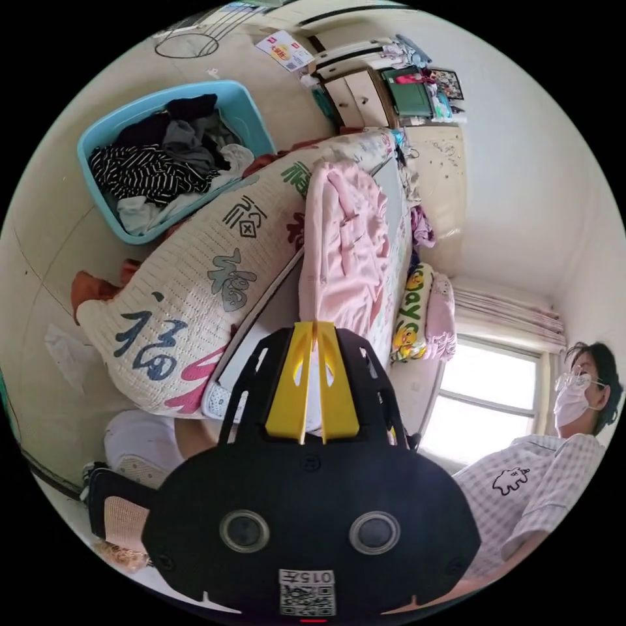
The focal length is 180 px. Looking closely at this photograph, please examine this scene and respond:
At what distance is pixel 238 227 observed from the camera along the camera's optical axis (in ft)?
0.85

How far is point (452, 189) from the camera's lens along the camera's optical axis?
126.6cm

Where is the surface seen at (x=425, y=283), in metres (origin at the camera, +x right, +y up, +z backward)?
(1.110, 0.366, -1.620)

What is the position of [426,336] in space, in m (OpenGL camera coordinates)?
(1.011, -0.154, -1.480)

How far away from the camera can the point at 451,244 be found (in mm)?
1810

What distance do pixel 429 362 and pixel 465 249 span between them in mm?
1517

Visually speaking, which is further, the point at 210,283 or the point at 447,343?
the point at 447,343

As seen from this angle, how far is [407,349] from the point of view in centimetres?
154.3

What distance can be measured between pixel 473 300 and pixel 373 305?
2.14 meters

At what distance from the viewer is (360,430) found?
0.06m

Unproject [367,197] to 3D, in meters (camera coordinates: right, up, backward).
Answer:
(0.191, 0.444, -0.561)

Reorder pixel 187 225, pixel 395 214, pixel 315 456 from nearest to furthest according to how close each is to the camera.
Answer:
pixel 315 456, pixel 187 225, pixel 395 214

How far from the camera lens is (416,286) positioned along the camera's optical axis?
5.371 ft

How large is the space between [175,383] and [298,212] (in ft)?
1.21

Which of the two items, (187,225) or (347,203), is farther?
(347,203)

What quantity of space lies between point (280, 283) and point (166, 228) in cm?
32.0

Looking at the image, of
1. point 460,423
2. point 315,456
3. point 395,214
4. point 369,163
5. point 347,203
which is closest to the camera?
point 315,456

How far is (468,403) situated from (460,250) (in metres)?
1.88

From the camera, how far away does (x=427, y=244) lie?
1.72m

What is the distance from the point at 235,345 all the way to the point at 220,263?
0.414ft

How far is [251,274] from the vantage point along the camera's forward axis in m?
0.28

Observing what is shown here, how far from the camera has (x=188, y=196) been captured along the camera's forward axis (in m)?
0.36
